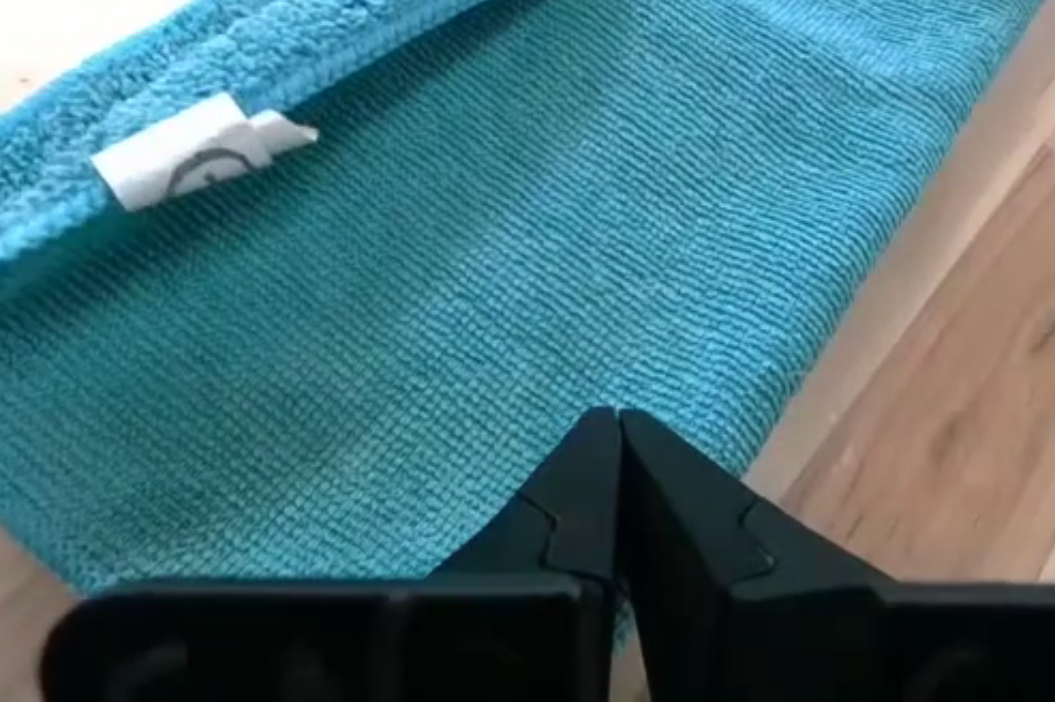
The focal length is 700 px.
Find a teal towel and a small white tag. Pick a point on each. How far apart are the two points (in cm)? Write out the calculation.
Teal towel: at (240, 382), depth ≈ 11.1 cm
Small white tag: at (202, 146), depth ≈ 10.6 cm
Difference in the image plane ≈ 3.7 cm
Depth difference = 11.1 - 10.6 = 0.5 cm
Total distance = √(difference in the image plane² + depth difference²) = √(3.7² + 0.5²) = 3.7 cm
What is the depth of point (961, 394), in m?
0.14
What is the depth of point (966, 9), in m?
0.16
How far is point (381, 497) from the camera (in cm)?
10.7
